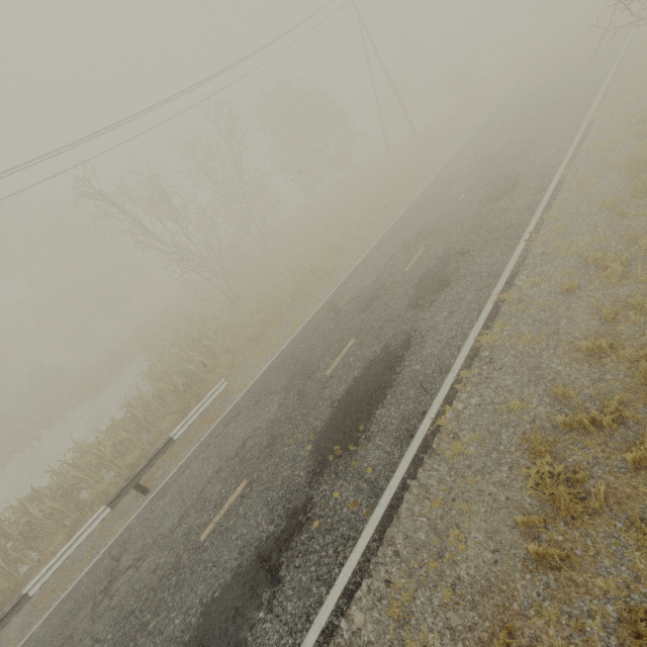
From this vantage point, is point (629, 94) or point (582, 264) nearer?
point (582, 264)

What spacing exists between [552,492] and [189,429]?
11.6 m

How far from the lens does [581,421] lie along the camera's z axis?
5223 millimetres

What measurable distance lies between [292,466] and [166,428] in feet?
27.0

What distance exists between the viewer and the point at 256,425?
9797 millimetres

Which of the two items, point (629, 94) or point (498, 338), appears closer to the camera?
point (498, 338)

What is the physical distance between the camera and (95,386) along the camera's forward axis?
24.3 meters

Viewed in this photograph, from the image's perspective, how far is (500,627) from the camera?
4.12 meters

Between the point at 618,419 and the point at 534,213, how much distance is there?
767 centimetres

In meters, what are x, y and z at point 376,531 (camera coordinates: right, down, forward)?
(0.94, 3.66, 5.70)

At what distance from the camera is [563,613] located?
3930mm

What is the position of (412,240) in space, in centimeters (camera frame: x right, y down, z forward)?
(380, -354, 1373)

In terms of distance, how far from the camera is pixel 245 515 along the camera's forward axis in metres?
7.38

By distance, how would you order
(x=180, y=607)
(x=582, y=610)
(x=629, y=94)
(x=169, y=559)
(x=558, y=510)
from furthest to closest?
(x=629, y=94), (x=169, y=559), (x=180, y=607), (x=558, y=510), (x=582, y=610)

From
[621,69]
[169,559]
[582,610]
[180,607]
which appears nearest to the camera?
[582,610]

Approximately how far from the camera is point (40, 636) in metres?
8.10

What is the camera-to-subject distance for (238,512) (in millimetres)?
7562

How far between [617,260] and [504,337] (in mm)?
2944

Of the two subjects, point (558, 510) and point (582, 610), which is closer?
point (582, 610)

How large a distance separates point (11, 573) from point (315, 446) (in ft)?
40.0

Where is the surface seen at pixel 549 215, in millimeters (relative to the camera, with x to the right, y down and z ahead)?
(7055, -3362, 10102)
